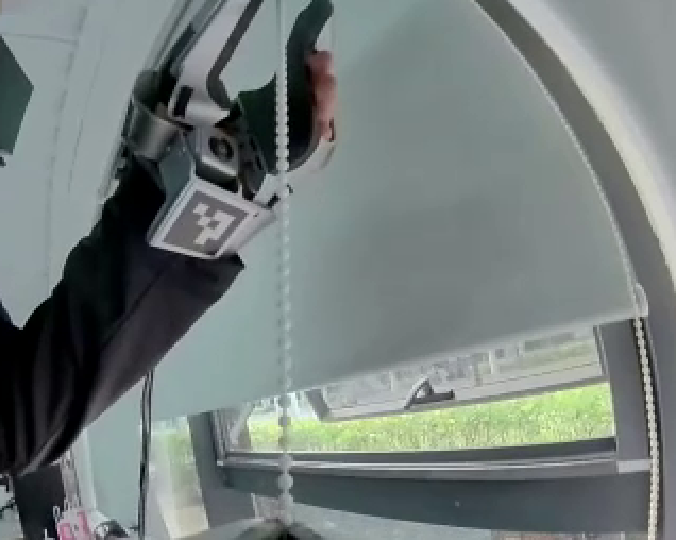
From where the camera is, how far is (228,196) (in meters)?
0.19

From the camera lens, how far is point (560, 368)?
0.58 metres

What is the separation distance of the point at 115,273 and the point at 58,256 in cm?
284.6

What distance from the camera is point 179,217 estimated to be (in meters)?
0.18

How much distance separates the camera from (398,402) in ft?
2.58

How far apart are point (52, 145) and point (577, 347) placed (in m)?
2.51

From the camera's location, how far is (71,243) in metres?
1.96

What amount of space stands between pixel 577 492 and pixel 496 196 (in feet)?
1.02

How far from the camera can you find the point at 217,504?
678 millimetres

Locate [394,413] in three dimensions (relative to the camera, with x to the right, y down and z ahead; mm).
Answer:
(156, 363, 777)

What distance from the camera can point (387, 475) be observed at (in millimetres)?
380

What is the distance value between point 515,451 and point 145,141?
1.464 ft

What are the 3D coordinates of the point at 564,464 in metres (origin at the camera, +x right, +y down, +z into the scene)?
(0.241, 0.178, 0.259)

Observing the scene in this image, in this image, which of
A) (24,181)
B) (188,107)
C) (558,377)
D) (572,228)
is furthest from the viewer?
(24,181)

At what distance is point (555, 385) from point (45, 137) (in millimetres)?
2496

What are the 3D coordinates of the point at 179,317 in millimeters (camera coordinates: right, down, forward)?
(-116, 31, 217)

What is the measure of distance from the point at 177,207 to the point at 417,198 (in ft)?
0.95

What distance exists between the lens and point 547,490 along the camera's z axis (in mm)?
262

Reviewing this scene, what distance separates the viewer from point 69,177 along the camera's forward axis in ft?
5.14

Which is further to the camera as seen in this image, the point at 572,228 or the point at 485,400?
the point at 485,400

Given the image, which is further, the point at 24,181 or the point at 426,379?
the point at 24,181

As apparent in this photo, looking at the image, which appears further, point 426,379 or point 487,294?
point 426,379

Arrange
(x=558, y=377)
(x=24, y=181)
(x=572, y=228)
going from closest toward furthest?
(x=572, y=228), (x=558, y=377), (x=24, y=181)
